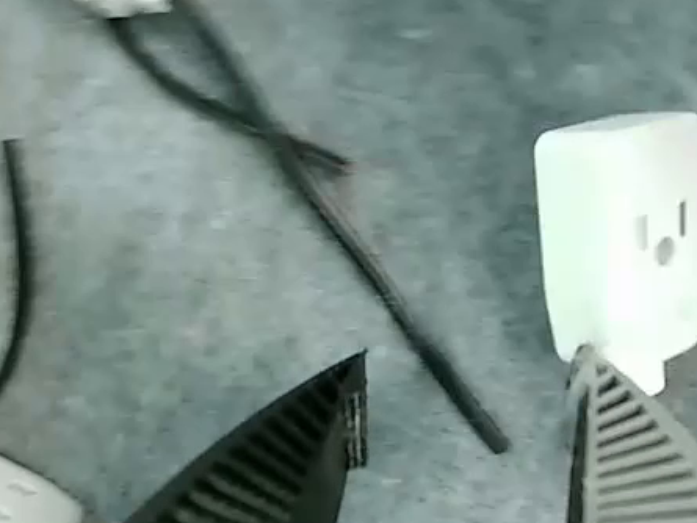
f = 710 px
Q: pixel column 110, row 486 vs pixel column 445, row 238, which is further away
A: Pixel column 110, row 486
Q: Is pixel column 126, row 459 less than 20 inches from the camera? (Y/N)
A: Y
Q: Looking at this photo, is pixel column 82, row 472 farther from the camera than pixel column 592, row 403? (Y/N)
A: Y
